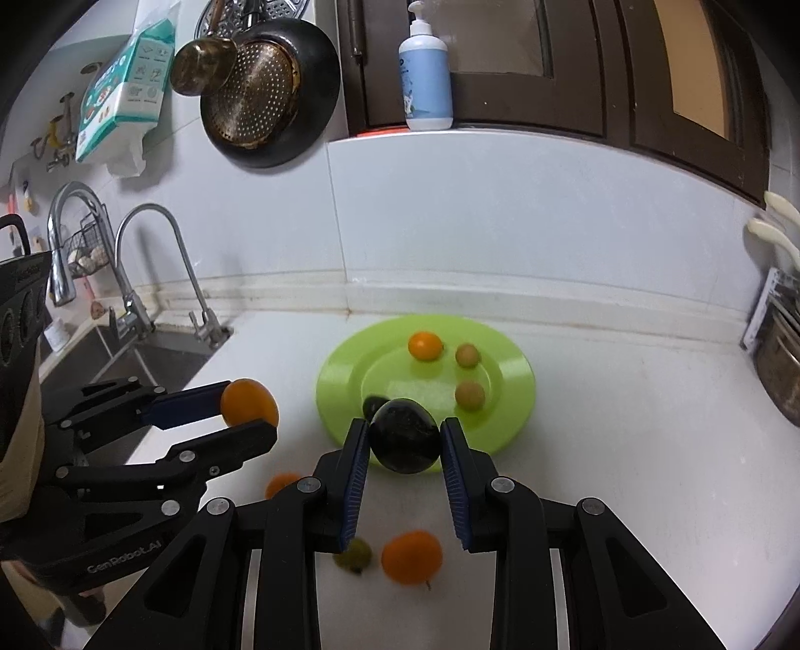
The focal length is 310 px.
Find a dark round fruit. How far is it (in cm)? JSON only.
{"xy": [404, 438], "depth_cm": 11.0}
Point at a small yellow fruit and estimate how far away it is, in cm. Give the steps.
Location: (470, 396)
Opposite edges: (470, 380), (470, 411)
Apparent span = 411 - 380 = 31 px
True span ≈ 2.8 cm
Depth = focal length × true span / apparent span = 310 × 2.8 / 31 = 28.0 cm
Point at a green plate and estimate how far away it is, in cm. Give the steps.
Location: (373, 362)
Opposite edges: (319, 375), (535, 388)
Apparent span = √((535 - 319)² + (388 - 375)²) = 216 px
True span ≈ 22.2 cm
Depth = focal length × true span / apparent span = 310 × 22.2 / 216 = 31.9 cm
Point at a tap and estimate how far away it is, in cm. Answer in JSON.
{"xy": [212, 332], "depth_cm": 43.3}
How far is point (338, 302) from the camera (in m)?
0.452
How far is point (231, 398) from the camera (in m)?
0.141
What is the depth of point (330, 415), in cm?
27.6
